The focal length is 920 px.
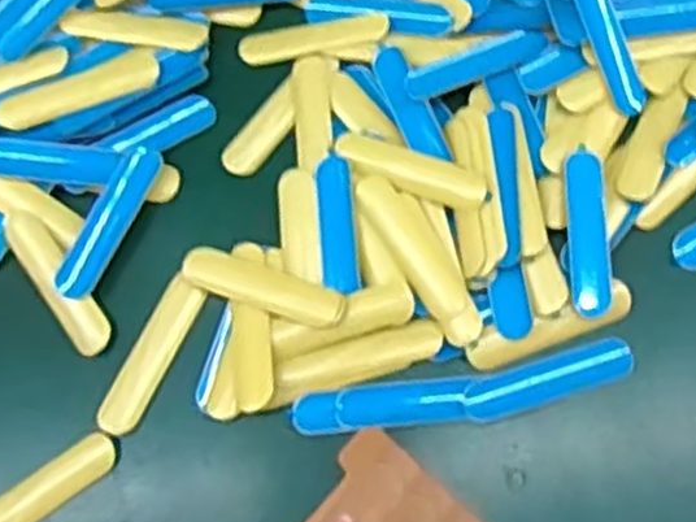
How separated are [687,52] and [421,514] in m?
0.20

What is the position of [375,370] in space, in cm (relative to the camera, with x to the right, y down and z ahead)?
(1.1, 3.9, 34.3)

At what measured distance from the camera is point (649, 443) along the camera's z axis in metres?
0.32

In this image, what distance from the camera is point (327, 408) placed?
1.130 feet

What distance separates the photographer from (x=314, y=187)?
0.36 m

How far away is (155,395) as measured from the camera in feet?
1.17

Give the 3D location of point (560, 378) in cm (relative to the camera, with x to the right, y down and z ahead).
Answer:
(7.7, 4.2, 33.1)

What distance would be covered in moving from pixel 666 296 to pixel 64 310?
22.2 cm

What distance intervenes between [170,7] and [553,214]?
18.5cm

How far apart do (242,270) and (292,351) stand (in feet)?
0.12

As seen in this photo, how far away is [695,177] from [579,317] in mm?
71

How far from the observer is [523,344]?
33.4 cm

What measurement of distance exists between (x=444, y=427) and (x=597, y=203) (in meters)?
0.10

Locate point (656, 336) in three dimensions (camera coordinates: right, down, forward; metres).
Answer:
(0.113, 0.028, 0.330)

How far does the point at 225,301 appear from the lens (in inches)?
14.30

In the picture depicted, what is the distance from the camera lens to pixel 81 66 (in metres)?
0.39

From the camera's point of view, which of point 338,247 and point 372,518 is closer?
point 372,518

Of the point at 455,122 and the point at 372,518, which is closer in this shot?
the point at 372,518

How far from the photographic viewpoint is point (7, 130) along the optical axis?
390 mm

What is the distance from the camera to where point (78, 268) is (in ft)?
1.20

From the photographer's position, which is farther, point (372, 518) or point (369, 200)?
point (369, 200)
